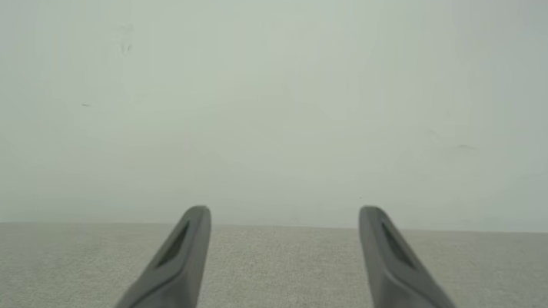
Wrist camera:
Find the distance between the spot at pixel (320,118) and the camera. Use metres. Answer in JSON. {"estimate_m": 0.629}
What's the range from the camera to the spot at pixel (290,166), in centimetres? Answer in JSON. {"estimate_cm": 66.0}
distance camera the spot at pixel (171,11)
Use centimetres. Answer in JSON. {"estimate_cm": 63.4}
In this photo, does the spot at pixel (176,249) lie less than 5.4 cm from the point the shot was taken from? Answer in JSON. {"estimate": false}
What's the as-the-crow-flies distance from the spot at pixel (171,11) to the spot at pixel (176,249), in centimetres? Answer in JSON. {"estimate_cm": 61.5}
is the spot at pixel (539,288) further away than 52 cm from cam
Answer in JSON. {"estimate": false}
